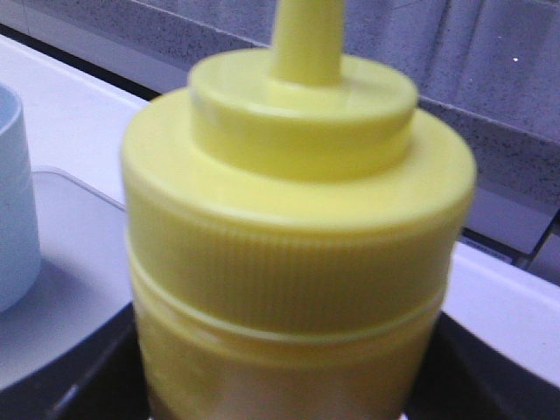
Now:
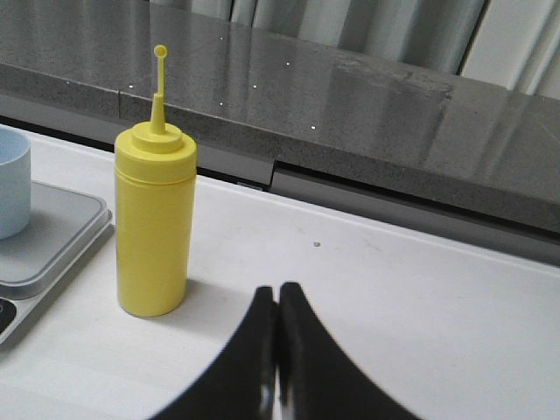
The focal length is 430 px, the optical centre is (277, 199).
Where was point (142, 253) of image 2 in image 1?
out of view
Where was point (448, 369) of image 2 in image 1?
out of view
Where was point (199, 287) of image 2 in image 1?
out of view
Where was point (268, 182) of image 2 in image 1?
[530, 250]
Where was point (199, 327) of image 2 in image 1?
out of view
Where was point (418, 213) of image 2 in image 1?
out of view
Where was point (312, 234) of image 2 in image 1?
out of view
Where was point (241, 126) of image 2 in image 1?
[503, 131]
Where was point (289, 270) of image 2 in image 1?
out of view
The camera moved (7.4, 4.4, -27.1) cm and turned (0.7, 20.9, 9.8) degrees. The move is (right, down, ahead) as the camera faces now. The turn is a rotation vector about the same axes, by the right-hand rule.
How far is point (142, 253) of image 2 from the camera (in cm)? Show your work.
Match in image 1: out of view, so can't triangulate
Estimated depth ≈ 35.4 cm
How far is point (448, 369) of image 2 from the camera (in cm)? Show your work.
Match in image 1: out of view, so can't triangulate
Estimated depth ≈ 40.7 cm
